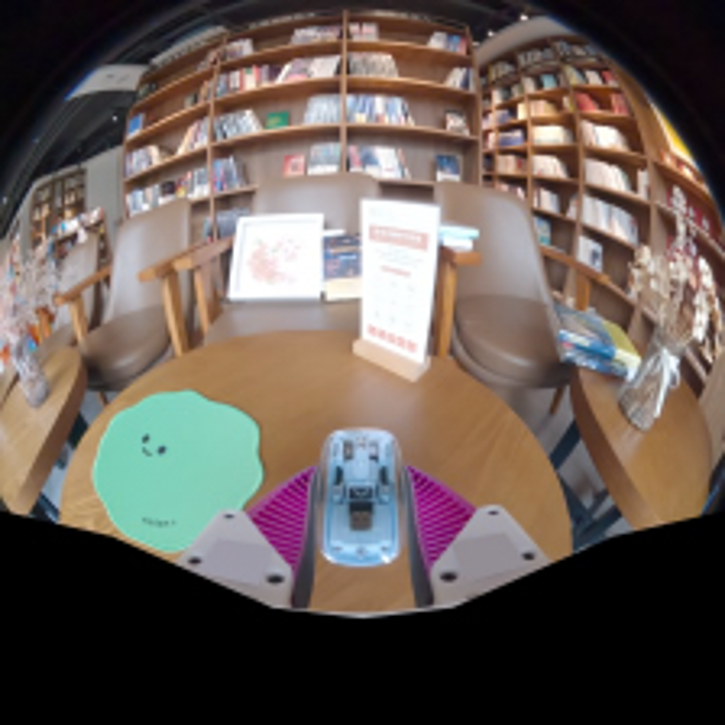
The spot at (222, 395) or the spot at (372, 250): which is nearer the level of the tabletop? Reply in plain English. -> The spot at (222, 395) is lower.
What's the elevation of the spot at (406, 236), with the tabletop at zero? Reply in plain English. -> Its height is 7.1 inches.
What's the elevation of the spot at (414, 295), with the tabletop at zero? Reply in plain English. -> It's 4.3 inches up.
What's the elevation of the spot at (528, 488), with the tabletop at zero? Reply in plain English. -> It's 0.0 inches up.
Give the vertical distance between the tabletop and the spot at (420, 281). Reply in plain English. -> Its height is 5.1 inches.
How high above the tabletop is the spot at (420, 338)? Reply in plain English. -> It's 2.2 inches up.
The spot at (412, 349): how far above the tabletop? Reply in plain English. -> It's 1.4 inches up.
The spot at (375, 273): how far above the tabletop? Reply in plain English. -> Its height is 4.9 inches.
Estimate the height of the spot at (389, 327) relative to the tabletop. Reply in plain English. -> It's 2.2 inches up.
